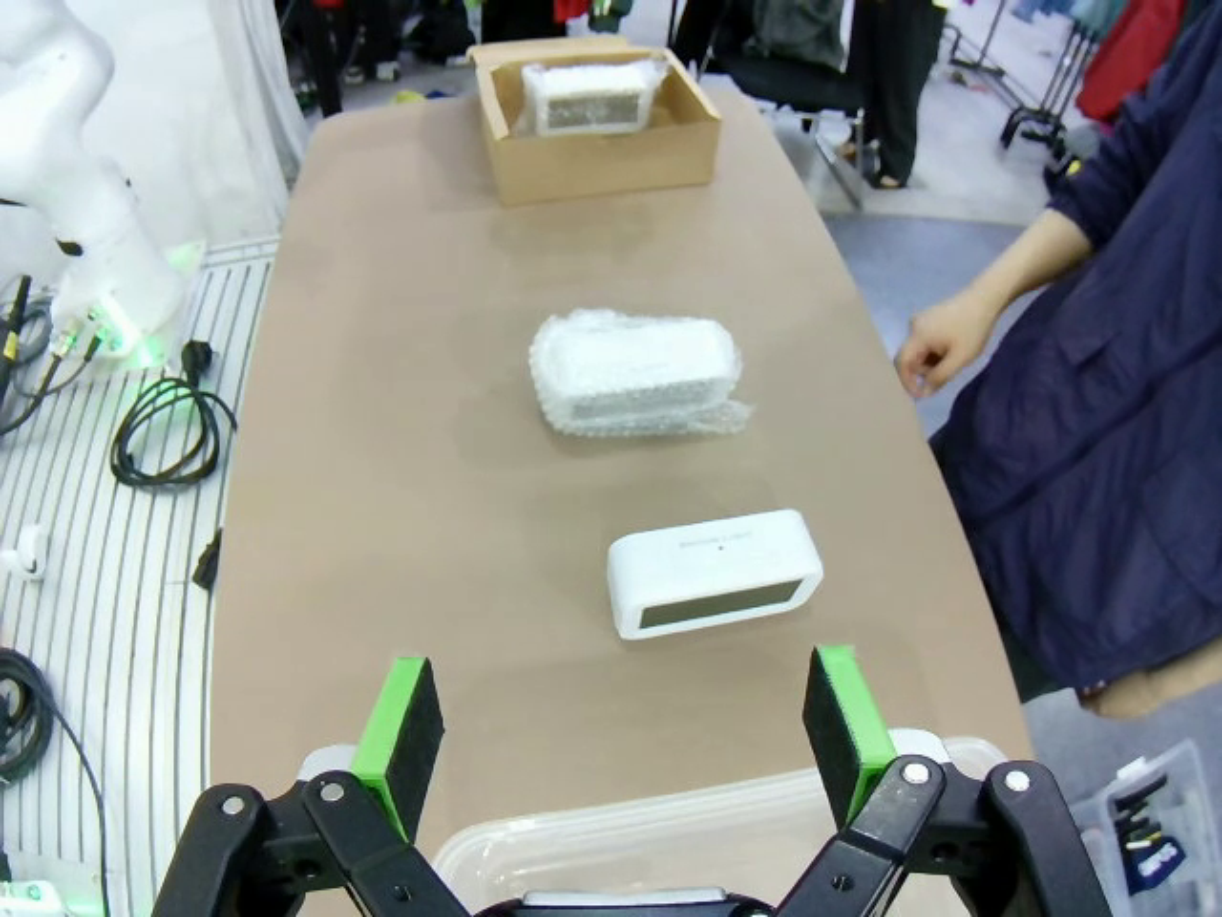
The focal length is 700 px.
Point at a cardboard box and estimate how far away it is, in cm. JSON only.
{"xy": [541, 163], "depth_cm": 67.1}
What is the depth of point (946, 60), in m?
3.045
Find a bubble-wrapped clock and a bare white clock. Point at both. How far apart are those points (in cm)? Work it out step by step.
Bubble-wrapped clock: pixel (634, 373), depth: about 49.6 cm
Bare white clock: pixel (715, 574), depth: about 42.3 cm
Offset across the image: about 14.2 cm
Depth offset = 49.6 - 42.3 = 7.3 cm
Distance = sqrt(offset across the image^2 + depth offset^2) = sqrt(14.2^2 + 7.3^2) = 16.0 cm
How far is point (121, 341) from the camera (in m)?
0.725
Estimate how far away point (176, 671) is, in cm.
55.7
